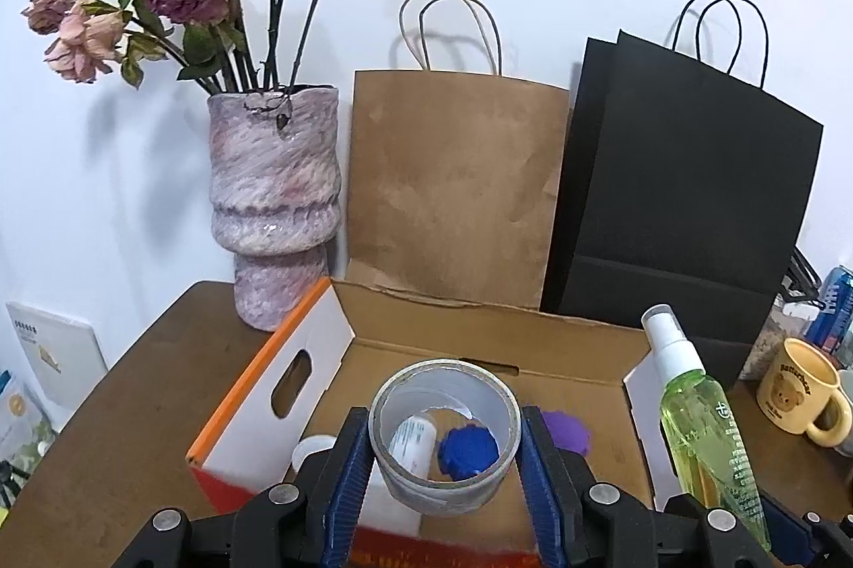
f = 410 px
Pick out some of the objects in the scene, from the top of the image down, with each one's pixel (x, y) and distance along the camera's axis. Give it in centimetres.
black paper bag: [691, 181]; 29.1 cm
marbled ceramic vase: [275, 189]; 30.5 cm
purple ball: [567, 432]; 29.8 cm
white bottle: [412, 445]; 21.7 cm
blue ball: [467, 452]; 27.3 cm

